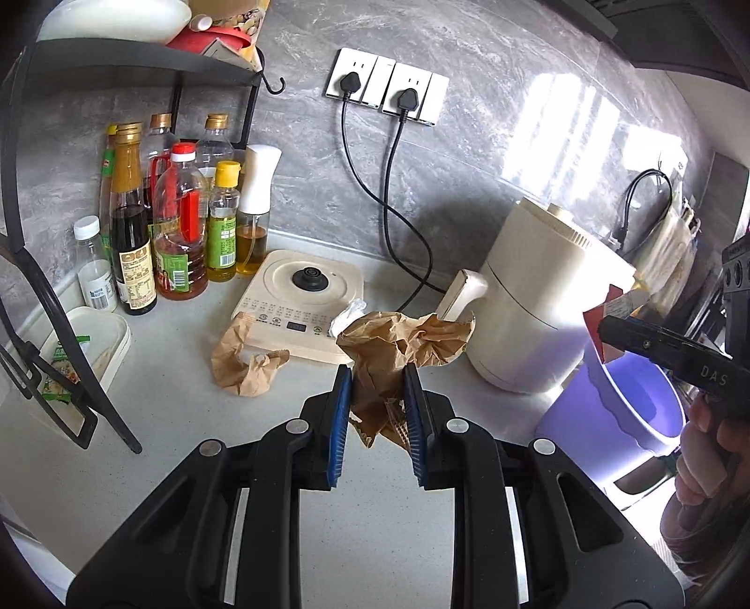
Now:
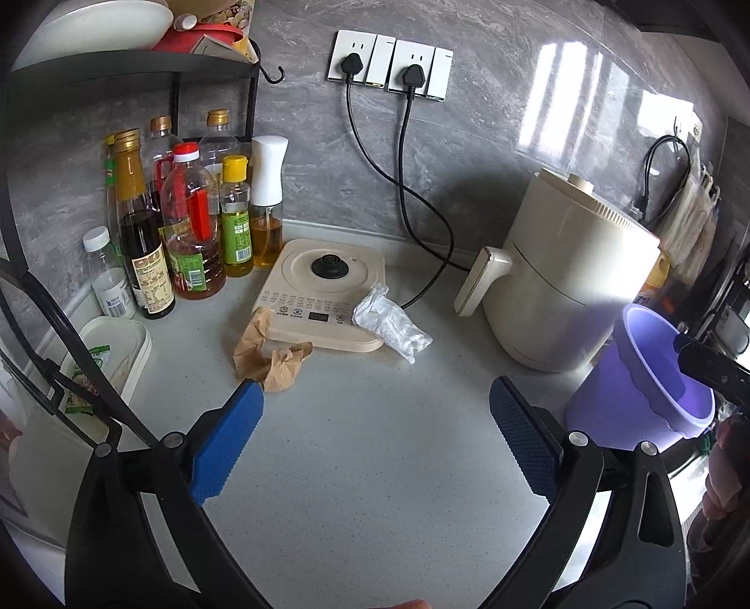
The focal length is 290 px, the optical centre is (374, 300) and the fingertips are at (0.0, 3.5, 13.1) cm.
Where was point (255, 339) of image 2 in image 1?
[234, 344]
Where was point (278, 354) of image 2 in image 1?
[255, 360]
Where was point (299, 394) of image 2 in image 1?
[273, 400]
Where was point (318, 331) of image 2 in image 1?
[295, 340]
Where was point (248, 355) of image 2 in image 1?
[225, 359]
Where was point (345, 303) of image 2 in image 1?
[323, 316]
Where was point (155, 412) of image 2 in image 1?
[131, 407]
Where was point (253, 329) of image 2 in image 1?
[232, 333]
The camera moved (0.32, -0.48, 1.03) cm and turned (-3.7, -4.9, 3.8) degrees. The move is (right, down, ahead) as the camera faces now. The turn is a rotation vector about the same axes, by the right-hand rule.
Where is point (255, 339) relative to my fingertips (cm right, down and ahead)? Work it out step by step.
In image 1: (234, 344)
Lens distortion: too large to triangulate
Estimated depth ≈ 29.9 cm
Right of the camera ≈ -13.1 cm
Down from the camera ≈ 4.3 cm
Offset = (right, down, depth) − fingertips = (-13.1, 4.3, 29.9) − (0.0, 3.5, 13.1) = (-13.1, 0.8, 16.8) cm
Between the fingers? no
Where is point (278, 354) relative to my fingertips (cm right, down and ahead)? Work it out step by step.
In image 1: (255, 360)
Lens distortion: too large to triangulate
Estimated depth ≈ 27.3 cm
Right of the camera ≈ -9.6 cm
Down from the camera ≈ 5.4 cm
Offset = (right, down, depth) − fingertips = (-9.6, 5.4, 27.3) − (0.0, 3.5, 13.1) = (-9.6, 1.9, 14.2) cm
Between the fingers? no
